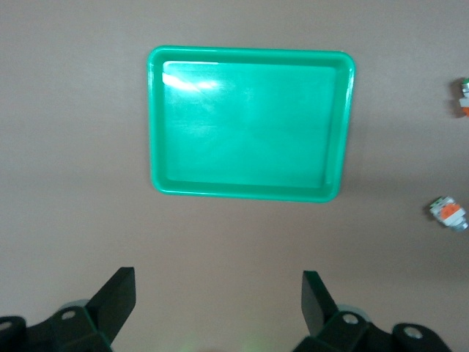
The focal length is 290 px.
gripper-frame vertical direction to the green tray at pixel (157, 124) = up
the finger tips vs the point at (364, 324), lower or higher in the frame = higher
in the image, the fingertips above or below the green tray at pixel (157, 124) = below
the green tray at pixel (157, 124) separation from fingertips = 39.3 cm
